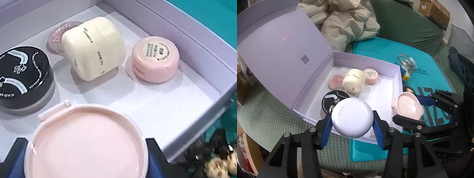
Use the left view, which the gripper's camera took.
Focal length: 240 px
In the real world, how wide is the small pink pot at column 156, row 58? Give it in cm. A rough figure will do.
5 cm
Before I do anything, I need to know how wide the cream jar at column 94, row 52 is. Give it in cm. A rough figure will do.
6 cm
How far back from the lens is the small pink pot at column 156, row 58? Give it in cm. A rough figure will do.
23 cm
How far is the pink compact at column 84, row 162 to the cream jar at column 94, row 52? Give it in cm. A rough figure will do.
13 cm
